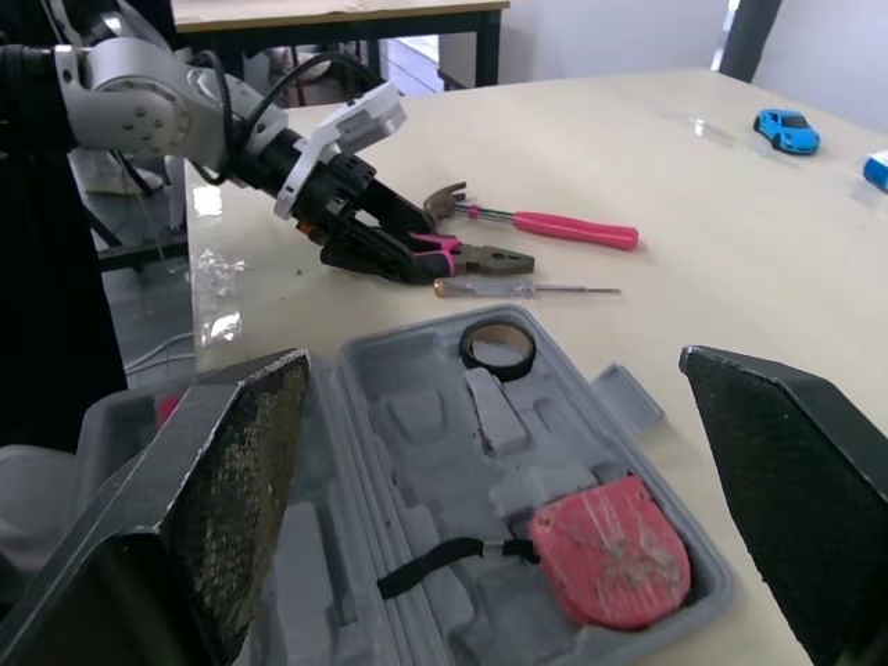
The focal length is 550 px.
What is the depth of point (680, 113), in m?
0.731
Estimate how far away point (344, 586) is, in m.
0.211
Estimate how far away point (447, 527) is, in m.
0.237
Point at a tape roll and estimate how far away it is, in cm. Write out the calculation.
Pixel: (504, 333)
Endpoints: (462, 335), (534, 362)
Apparent size = sqrt((534 - 462)^2 + (362 - 335)^2) = 77 px
Real size: about 4.5 cm
Distance from the camera = focal length * real size / apparent size = 550 * 4.5 / 77 = 32.1 cm
